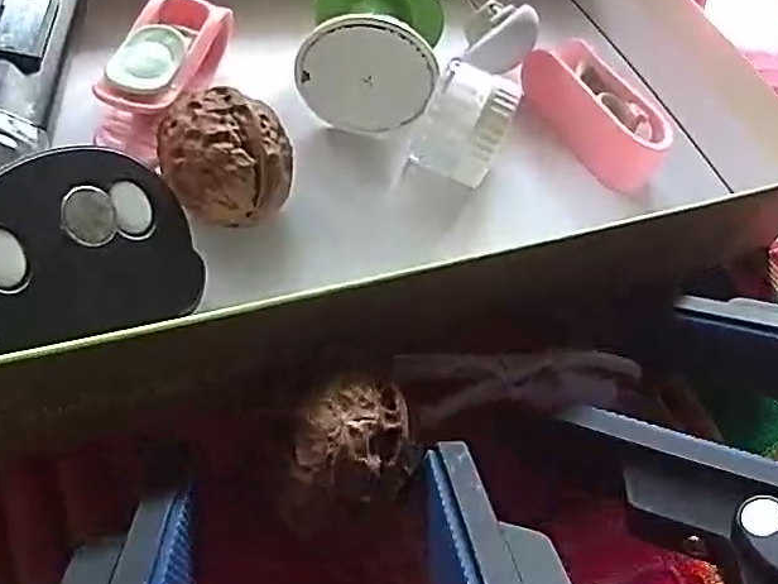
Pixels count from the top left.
Q1. To make the green-and-white spool bump the pink clip by a sideways shove, should the shove go leftward or rightward, as the camera sees it?
A1. leftward

Q2. To crop the green-and-white spool out of this picture while leaving the walnut in, which edge, left or right, should the crop come from?
A2. right

